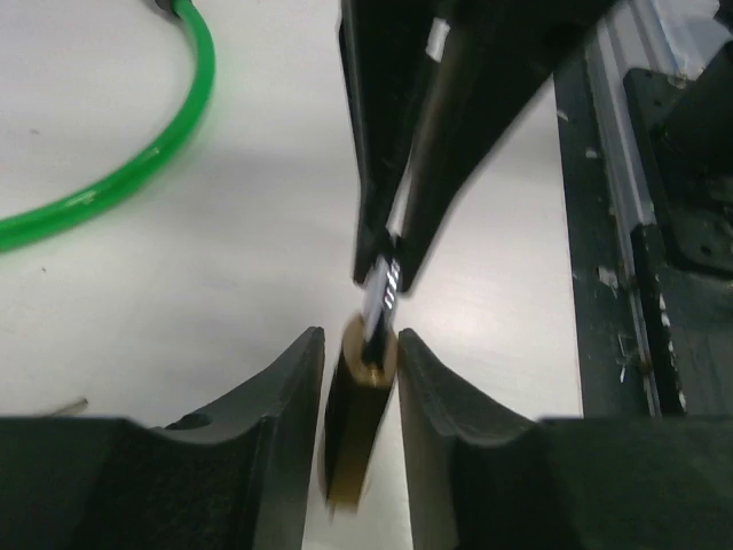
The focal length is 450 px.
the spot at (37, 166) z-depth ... 22 centimetres
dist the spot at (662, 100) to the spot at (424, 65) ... 32 centimetres
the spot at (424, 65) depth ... 8 centimetres
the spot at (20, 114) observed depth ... 24 centimetres
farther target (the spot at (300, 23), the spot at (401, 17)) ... the spot at (300, 23)
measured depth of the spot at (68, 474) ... 3 centimetres
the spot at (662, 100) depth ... 32 centimetres
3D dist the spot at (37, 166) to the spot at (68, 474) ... 25 centimetres
